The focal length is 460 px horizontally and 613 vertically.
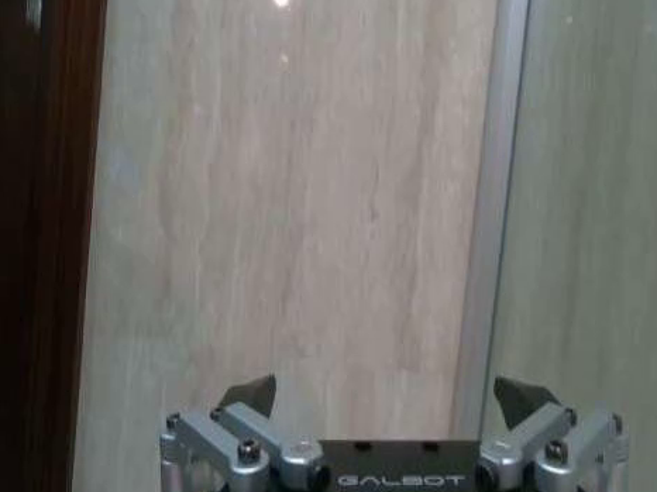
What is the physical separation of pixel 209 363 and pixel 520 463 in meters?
0.524

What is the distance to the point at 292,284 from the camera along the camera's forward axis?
1.990 ft

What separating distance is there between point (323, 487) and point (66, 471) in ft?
1.945

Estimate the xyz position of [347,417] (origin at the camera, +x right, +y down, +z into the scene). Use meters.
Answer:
(0.029, 0.173, 0.618)

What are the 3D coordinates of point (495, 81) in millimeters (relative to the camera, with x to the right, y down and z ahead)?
(218, -159, 574)

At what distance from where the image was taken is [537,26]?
554 millimetres

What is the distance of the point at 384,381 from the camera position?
618mm

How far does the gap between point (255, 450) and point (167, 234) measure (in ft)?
1.631

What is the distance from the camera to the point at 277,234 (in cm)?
60.2

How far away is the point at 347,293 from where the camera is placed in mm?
610

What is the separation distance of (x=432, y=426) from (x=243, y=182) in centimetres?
35.5

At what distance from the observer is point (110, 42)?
0.584 metres

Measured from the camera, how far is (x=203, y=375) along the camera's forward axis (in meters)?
0.608

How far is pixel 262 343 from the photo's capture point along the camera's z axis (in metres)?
0.609

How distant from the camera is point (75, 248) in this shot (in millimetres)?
583

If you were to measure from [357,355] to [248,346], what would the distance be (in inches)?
5.61

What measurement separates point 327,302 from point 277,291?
2.64 inches

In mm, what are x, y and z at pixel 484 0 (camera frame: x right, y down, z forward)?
(211, -246, 595)
